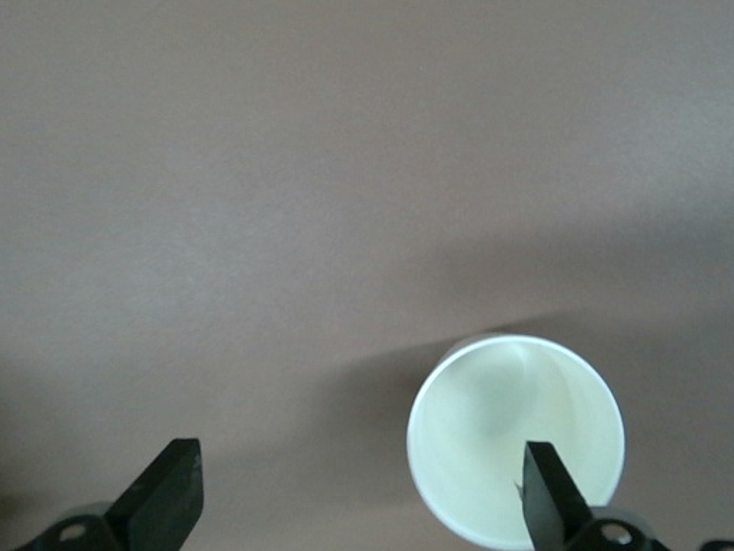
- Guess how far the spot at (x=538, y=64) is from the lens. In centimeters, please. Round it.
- Around 27 centimeters.
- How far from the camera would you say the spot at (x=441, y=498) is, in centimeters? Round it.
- Around 21 centimeters.
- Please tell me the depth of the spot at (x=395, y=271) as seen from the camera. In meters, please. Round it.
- Around 0.28 meters.
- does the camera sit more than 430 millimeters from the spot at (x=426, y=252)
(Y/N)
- N.
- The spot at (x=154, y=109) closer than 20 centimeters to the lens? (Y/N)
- N.
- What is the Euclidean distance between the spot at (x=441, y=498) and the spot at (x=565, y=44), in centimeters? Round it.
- Around 22 centimeters.
